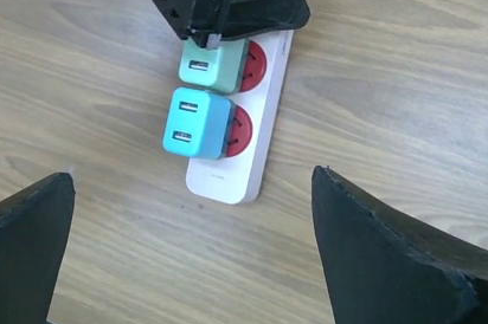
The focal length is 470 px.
The gap between the jaw tips and the blue plug at column 200, row 115 is about 13 cm.
